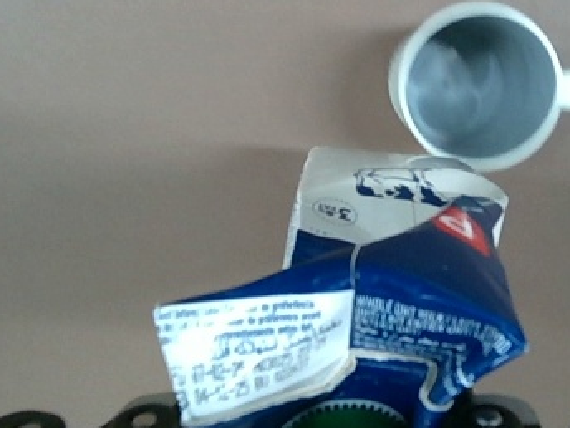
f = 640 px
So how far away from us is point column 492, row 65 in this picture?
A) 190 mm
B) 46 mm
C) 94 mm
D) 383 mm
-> D
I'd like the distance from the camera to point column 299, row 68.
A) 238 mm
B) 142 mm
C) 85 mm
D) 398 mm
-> D
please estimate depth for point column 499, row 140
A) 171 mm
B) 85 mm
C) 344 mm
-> C
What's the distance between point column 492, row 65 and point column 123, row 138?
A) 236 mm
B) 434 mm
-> A
